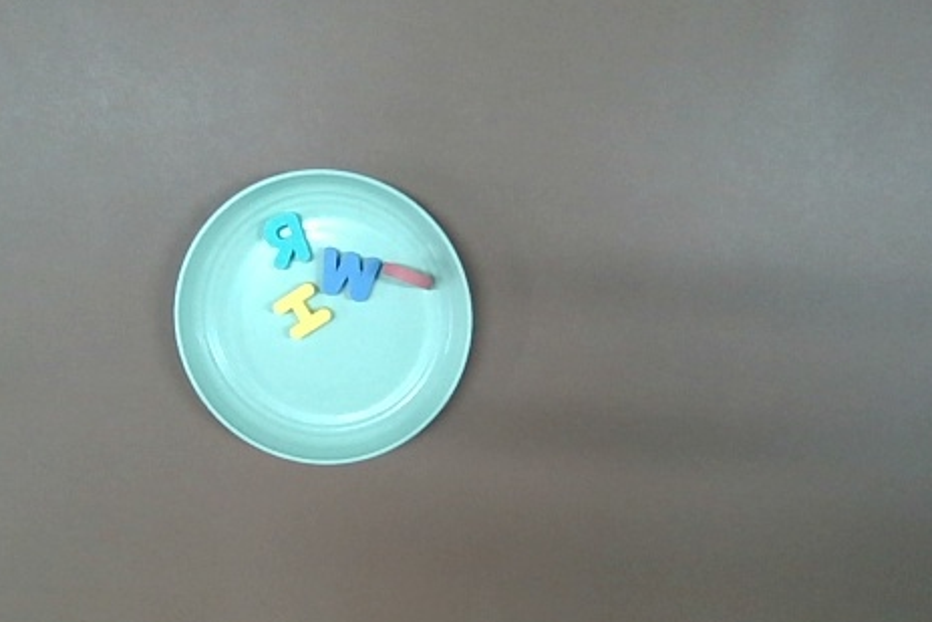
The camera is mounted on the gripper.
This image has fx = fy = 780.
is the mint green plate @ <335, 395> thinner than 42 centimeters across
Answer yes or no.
yes

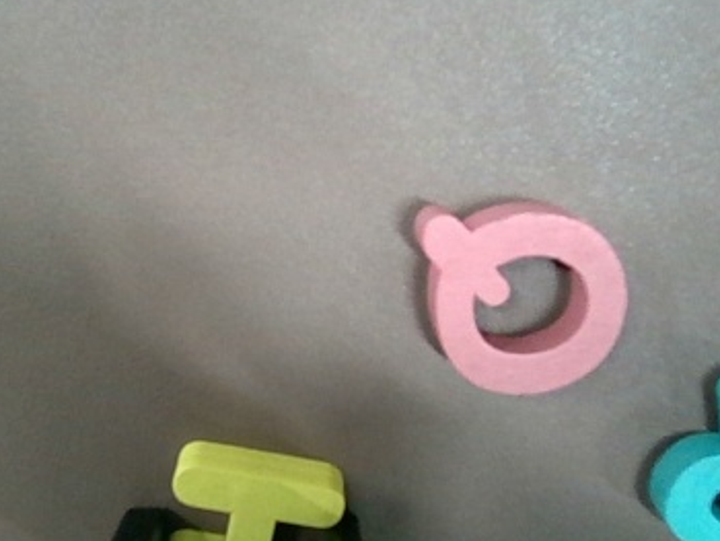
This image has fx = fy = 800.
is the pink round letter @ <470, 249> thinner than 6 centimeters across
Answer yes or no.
yes

